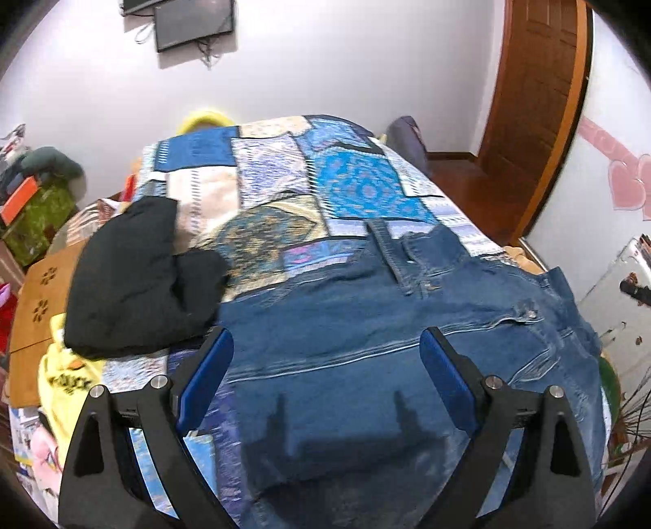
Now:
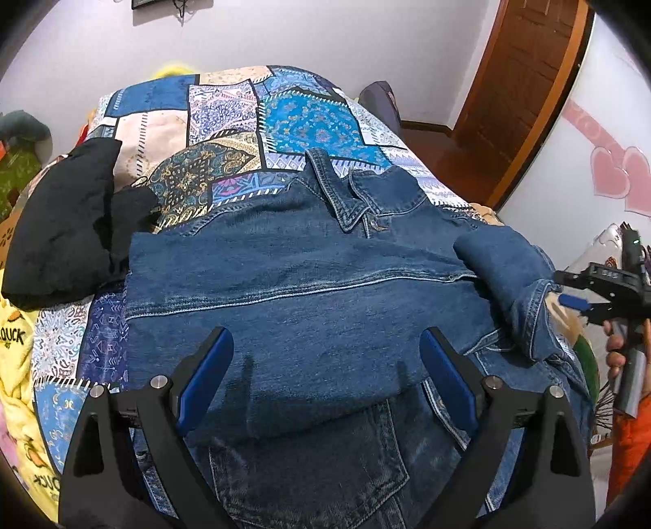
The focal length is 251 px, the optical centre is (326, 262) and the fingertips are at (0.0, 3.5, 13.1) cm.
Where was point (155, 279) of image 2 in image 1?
[251, 346]
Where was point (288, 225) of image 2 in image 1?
[362, 293]
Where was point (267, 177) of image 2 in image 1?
[334, 245]
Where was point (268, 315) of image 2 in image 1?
[356, 374]
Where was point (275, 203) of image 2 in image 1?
[349, 273]
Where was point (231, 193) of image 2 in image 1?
[304, 262]
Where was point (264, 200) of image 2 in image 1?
[338, 270]
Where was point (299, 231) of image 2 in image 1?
[371, 298]
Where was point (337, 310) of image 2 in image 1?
[408, 365]
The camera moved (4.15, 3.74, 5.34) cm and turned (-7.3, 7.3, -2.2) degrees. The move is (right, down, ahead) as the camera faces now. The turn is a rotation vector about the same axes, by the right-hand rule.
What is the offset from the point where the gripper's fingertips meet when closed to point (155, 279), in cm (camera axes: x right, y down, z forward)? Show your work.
Same point in image 1: (251, 346)
Lens distortion: too large to triangulate
Depth by eye: about 18.3 cm
Right of the camera: about -15.1 cm
Down from the camera: about 1.5 cm
From the fingertips = (right, down, depth) - fingertips = (-15.1, 1.5, 18.3) - (0.0, 3.5, 13.1) = (-15.1, -2.0, 5.2) cm
Is that point where the fingertips would close? no
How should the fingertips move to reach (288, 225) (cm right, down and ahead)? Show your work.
Same point in image 1: (362, 293)
Lens distortion: small
Corrected for the turn = (362, 293) rotated by (7.3, -7.3, 2.2) degrees = (329, 261)
Disparity in x = 329 - 288 = 41 px
Pixels from centre = 329 - 326 = 3 px
Depth = (focal length * move right - pixels from centre * move ahead) / disparity = (251 * 4.15 - 3 * 5.34) / 41 = (1041.65 - 16.02) / 41 = 1025.63 / 41 = 25.0 cm
Right of the camera = (x - centre x) * depth / focal length = (288 - 326) * 25.0 / 251 = -3.8 cm
Down from the camera = (y - centre y) * depth / focal length = (225 - 262) * 25.0 / 251 = -3.7 cm
From the fingertips = (right, down, depth) - fingertips = (-3.8, -3.7, 25.0) - (0.0, 3.5, 13.1) = (-3.8, -7.2, 11.9) cm
Is that point where the fingertips would close? no
